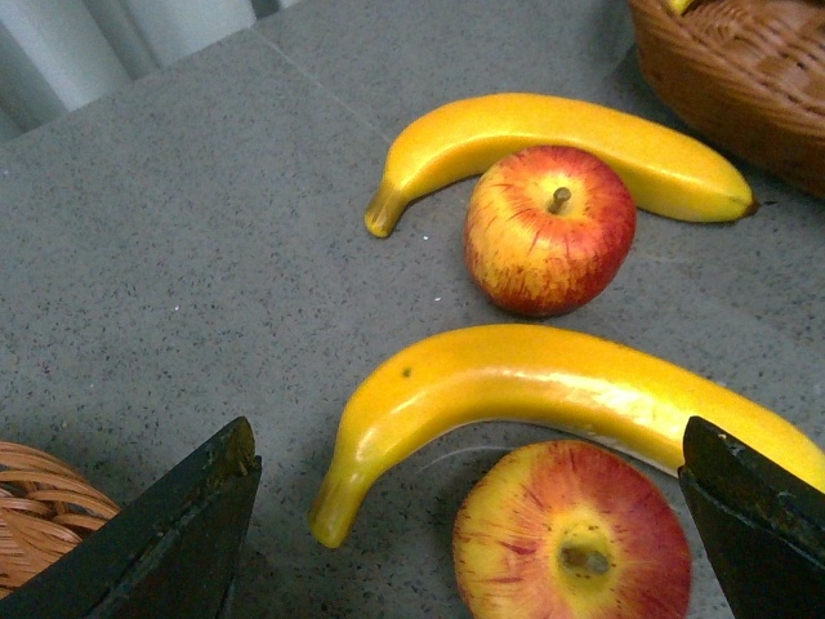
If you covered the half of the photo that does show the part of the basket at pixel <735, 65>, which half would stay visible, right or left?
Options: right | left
left
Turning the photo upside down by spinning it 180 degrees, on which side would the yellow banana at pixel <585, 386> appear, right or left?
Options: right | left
left
